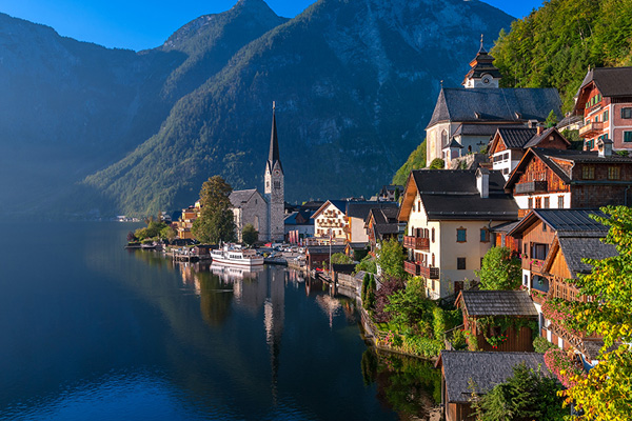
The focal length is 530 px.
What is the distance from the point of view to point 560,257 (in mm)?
25969

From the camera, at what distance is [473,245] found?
39625 millimetres

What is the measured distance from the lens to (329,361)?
132 feet

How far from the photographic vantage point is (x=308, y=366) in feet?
129

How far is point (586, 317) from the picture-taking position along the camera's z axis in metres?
13.5

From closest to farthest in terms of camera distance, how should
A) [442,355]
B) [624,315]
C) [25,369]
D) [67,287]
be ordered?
[624,315]
[442,355]
[25,369]
[67,287]

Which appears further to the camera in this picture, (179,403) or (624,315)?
(179,403)

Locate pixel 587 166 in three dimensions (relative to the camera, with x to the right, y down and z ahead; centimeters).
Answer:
(1718, -277, 3375)

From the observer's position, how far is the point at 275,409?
104ft

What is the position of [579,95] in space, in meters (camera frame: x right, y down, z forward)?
(27.31, -11.94, 55.16)

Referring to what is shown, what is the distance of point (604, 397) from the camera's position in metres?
12.6

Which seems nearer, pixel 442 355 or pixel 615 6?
pixel 442 355

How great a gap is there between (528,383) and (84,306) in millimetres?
54722

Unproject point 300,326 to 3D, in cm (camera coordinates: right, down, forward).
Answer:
(-147, 1118, 5119)

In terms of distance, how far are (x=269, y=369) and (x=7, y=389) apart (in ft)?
57.9

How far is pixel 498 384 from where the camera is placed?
23.0 meters

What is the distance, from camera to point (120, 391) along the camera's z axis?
35.8 m

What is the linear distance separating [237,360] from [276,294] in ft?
87.6

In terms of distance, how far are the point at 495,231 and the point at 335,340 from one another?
54.1ft

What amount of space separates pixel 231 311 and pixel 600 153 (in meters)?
39.0

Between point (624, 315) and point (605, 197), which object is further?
point (605, 197)

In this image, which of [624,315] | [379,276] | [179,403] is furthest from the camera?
[379,276]

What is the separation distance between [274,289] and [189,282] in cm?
1556
